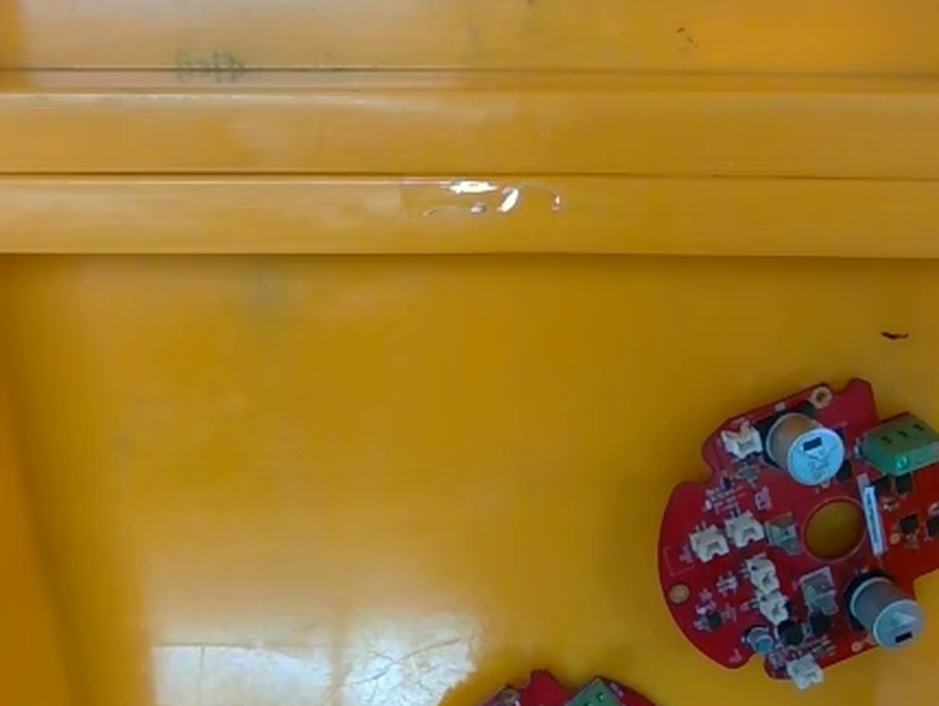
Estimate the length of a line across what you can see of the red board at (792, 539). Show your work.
Physical span ≈ 7.4 cm
Edge pixels: (687, 637), (873, 465)
Span in the image = √((873 − 687)² + (637 − 465)²) = 253 px
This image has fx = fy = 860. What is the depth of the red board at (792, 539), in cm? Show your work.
Distance from the camera = focal length × physical span ÷ span in the image = 860 × 7.4 ÷ 253 = 25.2 cm
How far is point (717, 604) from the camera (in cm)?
25.4
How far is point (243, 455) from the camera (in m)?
0.255
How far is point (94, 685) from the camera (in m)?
0.285
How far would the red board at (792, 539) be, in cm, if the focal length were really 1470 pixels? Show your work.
Distance from the camera = focal length × physical span ÷ span in the image = 1470 × 7.4 ÷ 253 = 43.0 cm
